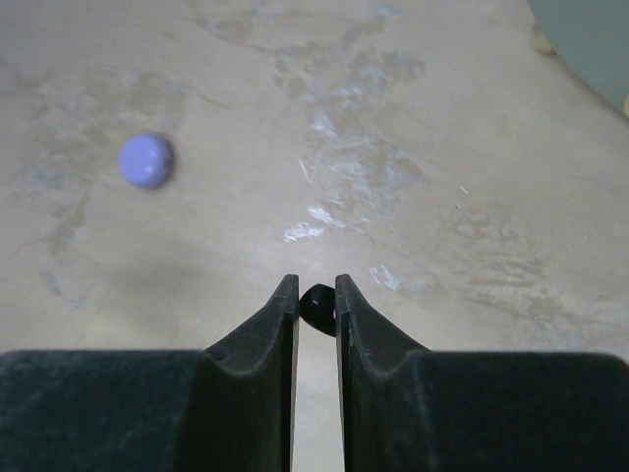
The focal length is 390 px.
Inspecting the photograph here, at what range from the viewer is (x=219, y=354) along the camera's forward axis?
2.93 inches

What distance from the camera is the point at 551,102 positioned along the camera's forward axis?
26.2 centimetres

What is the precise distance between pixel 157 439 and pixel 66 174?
17.87 inches

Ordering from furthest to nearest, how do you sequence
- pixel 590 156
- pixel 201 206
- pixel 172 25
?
pixel 172 25 > pixel 201 206 > pixel 590 156

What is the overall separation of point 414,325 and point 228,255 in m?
0.16

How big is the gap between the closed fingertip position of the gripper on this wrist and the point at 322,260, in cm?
15.2

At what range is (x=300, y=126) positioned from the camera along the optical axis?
31.9 centimetres

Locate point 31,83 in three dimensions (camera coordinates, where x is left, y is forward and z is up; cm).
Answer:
(32.5, 42.9, 17.8)

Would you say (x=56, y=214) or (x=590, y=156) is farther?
(x=56, y=214)

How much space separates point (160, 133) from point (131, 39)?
113mm

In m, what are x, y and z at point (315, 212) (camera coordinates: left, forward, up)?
(0.004, 0.307, 0.022)

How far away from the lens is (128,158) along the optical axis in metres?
0.35

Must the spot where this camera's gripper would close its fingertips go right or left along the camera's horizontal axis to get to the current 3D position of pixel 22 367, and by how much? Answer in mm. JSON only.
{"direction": "left", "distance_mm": 26}

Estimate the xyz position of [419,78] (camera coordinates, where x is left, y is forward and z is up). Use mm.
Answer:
(-75, 292, 124)

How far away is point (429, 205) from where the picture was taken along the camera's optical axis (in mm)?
280

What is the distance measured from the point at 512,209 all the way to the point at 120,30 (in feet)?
1.36

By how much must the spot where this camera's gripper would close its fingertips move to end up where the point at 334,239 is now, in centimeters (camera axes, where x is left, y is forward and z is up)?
(-1.2, 15.0, 1.7)

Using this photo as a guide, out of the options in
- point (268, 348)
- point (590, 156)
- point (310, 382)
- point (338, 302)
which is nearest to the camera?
point (268, 348)

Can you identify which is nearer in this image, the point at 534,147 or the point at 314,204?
the point at 534,147

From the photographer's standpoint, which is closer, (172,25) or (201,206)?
(201,206)

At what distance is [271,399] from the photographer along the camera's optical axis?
62 millimetres

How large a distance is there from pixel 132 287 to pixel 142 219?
64 mm

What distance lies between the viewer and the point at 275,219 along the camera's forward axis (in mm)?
317

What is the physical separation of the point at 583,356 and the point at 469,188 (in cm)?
25.6

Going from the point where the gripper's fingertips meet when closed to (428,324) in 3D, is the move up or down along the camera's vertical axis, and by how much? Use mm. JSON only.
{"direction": "down", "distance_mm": 43}

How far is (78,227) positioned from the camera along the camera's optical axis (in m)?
0.39

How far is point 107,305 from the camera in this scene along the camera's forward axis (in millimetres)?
363
